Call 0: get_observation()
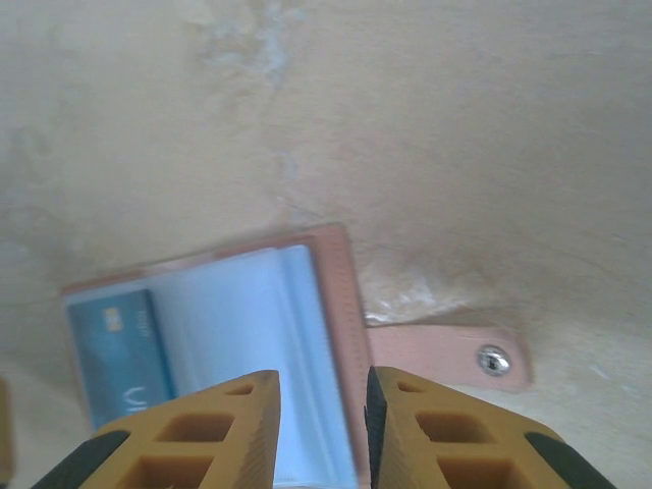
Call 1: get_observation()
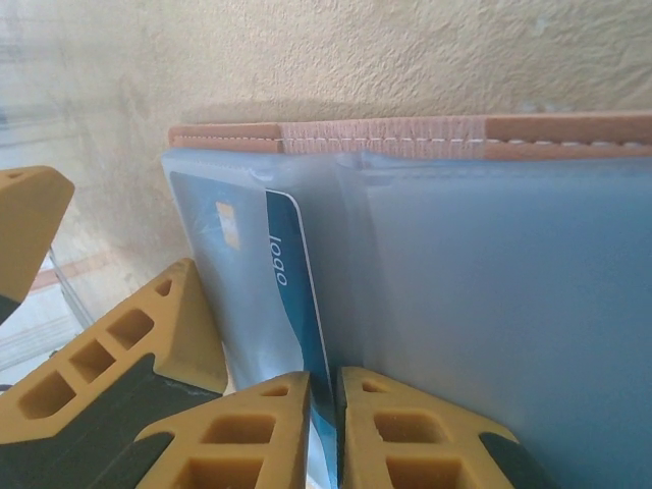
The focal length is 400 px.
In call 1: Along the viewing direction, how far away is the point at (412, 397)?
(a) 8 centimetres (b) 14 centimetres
(a)
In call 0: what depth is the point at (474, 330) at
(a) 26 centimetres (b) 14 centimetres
(b)
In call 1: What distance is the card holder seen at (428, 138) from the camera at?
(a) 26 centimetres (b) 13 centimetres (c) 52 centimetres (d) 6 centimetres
(d)
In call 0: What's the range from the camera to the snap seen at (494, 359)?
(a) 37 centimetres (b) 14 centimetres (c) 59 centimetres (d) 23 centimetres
(b)
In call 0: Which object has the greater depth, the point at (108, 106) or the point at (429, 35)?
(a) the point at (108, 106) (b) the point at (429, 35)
(a)
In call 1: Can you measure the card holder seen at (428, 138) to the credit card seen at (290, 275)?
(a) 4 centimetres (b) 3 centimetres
(a)
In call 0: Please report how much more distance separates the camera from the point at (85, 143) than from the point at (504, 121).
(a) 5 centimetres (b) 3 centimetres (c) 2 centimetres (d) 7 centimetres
(d)
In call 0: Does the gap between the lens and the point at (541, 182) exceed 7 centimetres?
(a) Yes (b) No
(a)
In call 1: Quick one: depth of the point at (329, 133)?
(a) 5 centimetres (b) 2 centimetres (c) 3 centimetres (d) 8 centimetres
(d)
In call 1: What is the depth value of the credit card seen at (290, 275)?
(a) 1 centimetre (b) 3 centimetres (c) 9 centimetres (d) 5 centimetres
(c)
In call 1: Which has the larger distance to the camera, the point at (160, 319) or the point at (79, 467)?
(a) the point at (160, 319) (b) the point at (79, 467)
(a)
